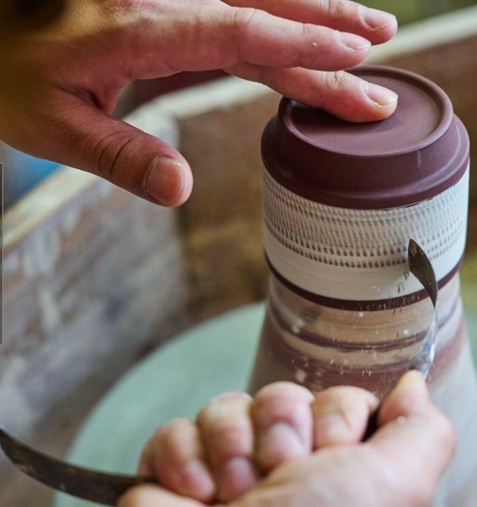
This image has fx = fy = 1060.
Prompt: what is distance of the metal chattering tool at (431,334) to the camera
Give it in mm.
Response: 380mm

